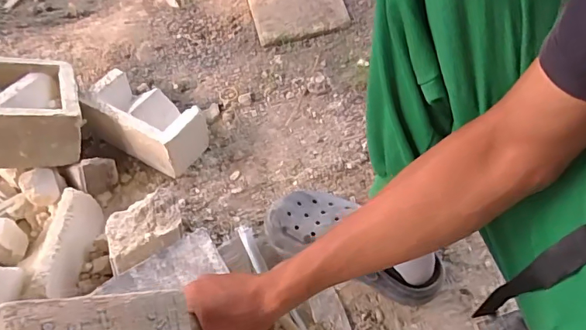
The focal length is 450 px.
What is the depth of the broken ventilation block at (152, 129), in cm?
81.1
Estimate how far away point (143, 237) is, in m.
0.63
